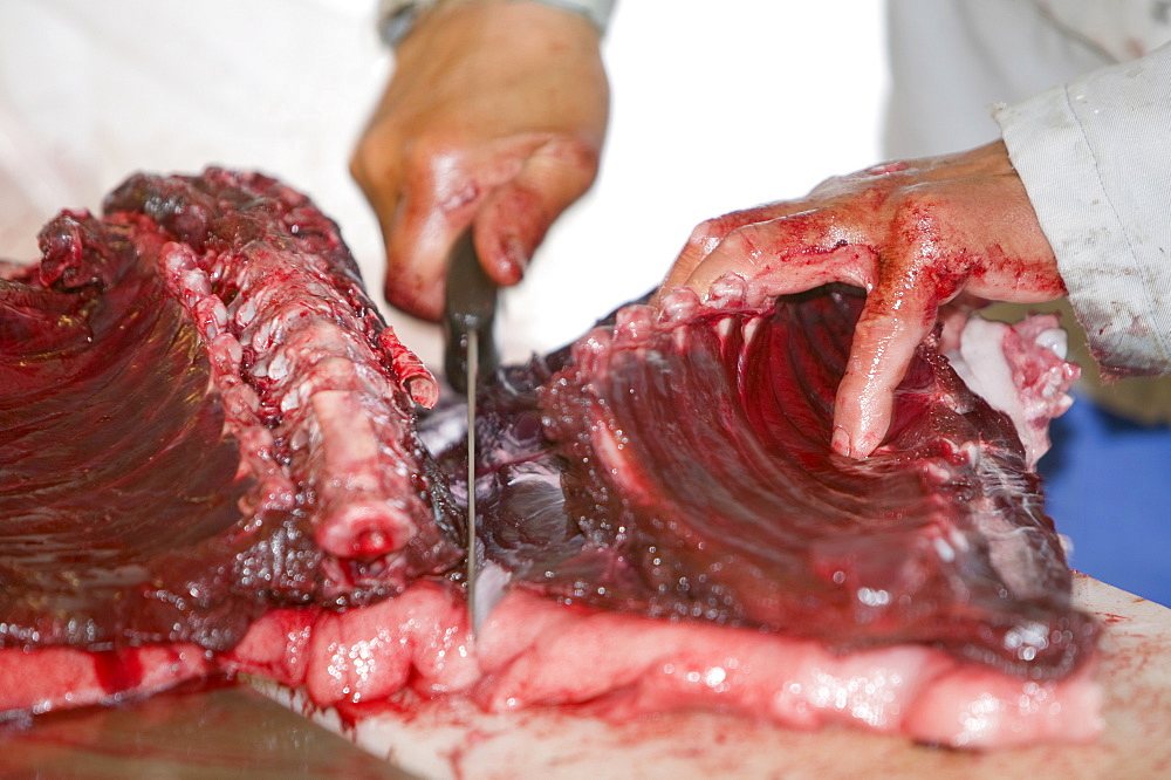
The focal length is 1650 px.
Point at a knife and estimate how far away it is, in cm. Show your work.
Position in the image: (468, 357)
Opposite edges: (465, 231), (472, 628)
Span in pixels = √((472 - 465)² + (628 - 231)²) = 397 px
Real span ≈ 21.8 cm
Depth = focal length · real span / span in pixels = 1650 · 21.8 / 397 = 90.6 cm
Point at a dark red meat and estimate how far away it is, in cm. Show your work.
Position in the image: (767, 492)
Opposite edges: (481, 408), (1067, 572)
Span in pixels = √((1067 - 481)² + (572 - 408)²) = 609 px
Real span ≈ 26.5 cm
Depth = focal length · real span / span in pixels = 1650 · 26.5 / 609 = 71.8 cm
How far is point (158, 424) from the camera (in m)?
0.76
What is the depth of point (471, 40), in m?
1.25
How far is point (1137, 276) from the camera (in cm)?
83.4
